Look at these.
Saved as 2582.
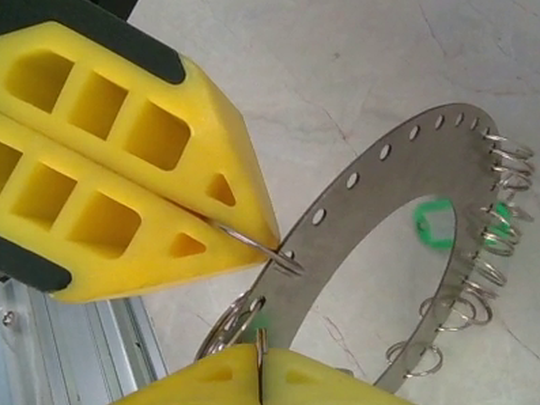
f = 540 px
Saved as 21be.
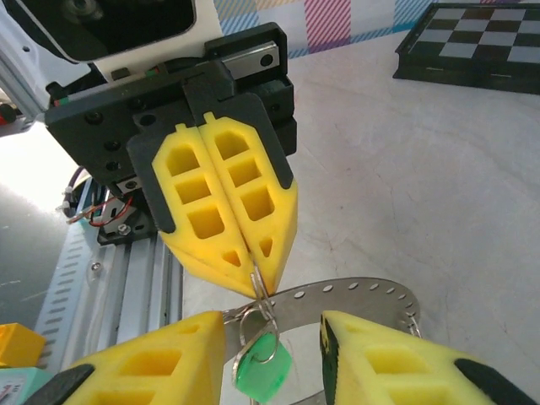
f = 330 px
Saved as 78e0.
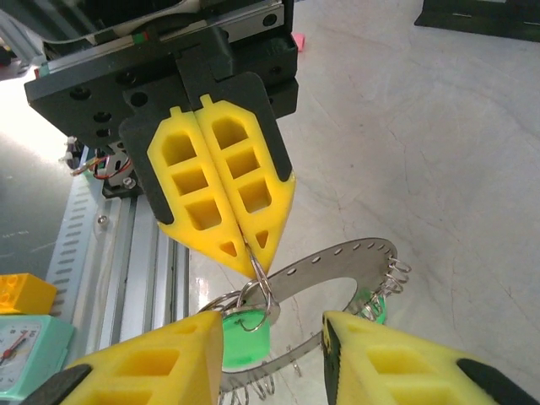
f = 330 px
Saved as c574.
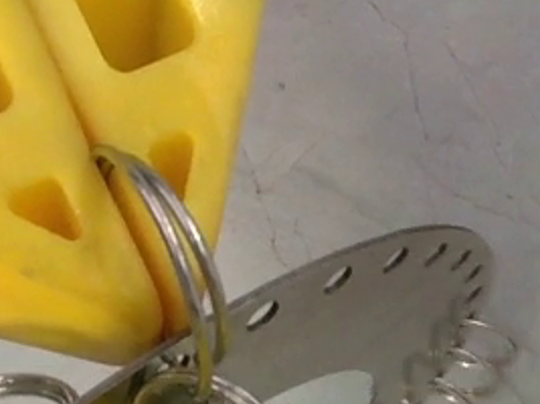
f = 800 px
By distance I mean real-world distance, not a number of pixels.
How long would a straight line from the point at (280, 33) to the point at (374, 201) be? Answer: About 9.7 cm apart.
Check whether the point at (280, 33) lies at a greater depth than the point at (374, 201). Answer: Yes
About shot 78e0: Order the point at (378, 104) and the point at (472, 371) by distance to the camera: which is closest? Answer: The point at (472, 371) is in front.
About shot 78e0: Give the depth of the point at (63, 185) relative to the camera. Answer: About 40.2 cm.
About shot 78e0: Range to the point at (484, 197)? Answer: Approximately 29.7 cm.
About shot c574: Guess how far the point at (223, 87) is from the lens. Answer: I'd say 7.5 cm.
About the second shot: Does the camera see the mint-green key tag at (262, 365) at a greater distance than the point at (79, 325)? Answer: No
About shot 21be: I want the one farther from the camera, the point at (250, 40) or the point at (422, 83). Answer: The farther one is the point at (422, 83).
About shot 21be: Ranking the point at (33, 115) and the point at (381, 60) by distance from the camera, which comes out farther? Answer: The point at (33, 115), I'd say.
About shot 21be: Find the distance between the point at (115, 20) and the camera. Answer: Roughly 10.0 cm.
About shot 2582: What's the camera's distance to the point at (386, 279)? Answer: Close to 25.4 cm.
